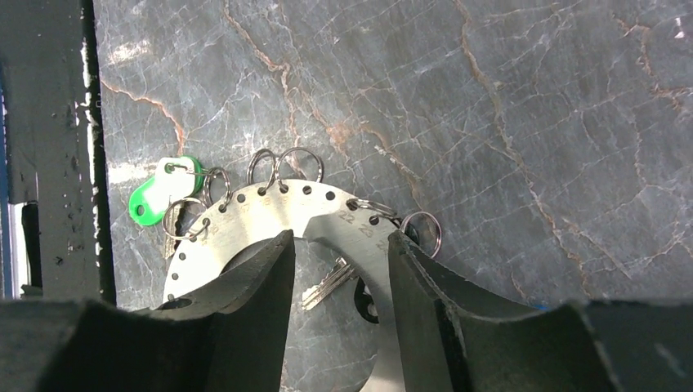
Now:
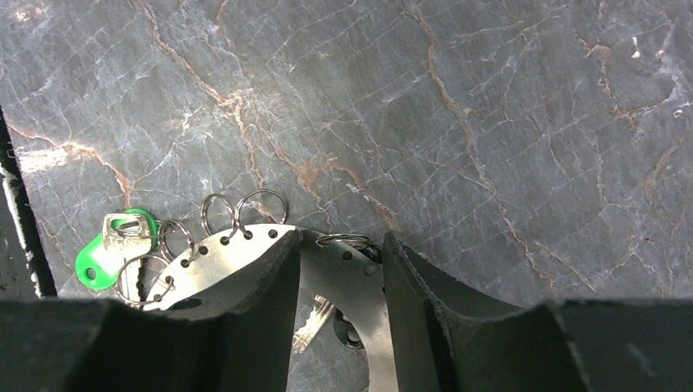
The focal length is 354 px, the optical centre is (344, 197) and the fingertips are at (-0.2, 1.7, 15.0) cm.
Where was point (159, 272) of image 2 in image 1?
[197, 215]
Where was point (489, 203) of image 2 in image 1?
[515, 175]
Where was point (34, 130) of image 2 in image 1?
[119, 85]
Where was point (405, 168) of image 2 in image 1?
[432, 135]
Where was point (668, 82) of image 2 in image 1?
out of view
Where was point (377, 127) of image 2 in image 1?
[408, 95]
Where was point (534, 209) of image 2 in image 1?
[564, 184]
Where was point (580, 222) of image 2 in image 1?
[615, 202]
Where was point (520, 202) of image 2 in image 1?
[548, 176]
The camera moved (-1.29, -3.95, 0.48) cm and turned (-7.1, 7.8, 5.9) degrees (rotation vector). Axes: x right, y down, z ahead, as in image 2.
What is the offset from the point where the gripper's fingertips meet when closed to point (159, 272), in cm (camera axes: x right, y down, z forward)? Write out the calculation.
Match in image 1: (197, 215)
Lens distortion: small
Corrected for the turn = (197, 215) rotated by (7.1, -7.8, -5.9) degrees = (138, 189)
Disparity in y = 189 - 272 = -83 px
Pixels from centre = 189 - 197 = -8 px
Depth = (focal length * move down - pixels from centre * move ahead) / disparity = (354 * (-3.95) - (-8) * 0.48) / (-83) = (-1398.3 - (-3.84)) / (-83) = -1394.46 / (-83) = 16.8 cm
Right of the camera = (x - centre x) * depth / focal length = (159 - 344) * 16.8 / 354 = -8.8 cm
Down from the camera = (y - centre y) * depth / focal length = (272 - 197) * 16.8 / 354 = 3.6 cm
From the fingertips = (right, down, depth) - fingertips = (-8.8, 3.6, 16.8) - (-0.2, 1.7, 15.0) = (-8.6, 1.9, 1.8) cm
Between the fingers? no
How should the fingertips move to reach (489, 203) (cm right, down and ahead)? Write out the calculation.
Match in image 1: (515, 175)
Lens distortion: small
Corrected for the turn = (515, 175) rotated by (7.1, -7.8, -5.9) degrees = (456, 118)
Disparity in y = 118 - 203 = -85 px
Pixels from centre = 118 - 197 = -79 px
Depth = (focal length * move down - pixels from centre * move ahead) / disparity = (354 * (-3.95) - (-79) * 0.48) / (-85) = (-1398.3 - (-37.92)) / (-85) = -1360.38 / (-85) = 16.0 cm
Right of the camera = (x - centre x) * depth / focal length = (489 - 344) * 16.0 / 354 = 6.6 cm
Down from the camera = (y - centre y) * depth / focal length = (203 - 197) * 16.0 / 354 = 0.3 cm
From the fingertips = (right, down, depth) - fingertips = (6.6, 0.3, 16.0) - (-0.2, 1.7, 15.0) = (6.8, -1.4, 1.0) cm
Between the fingers? no
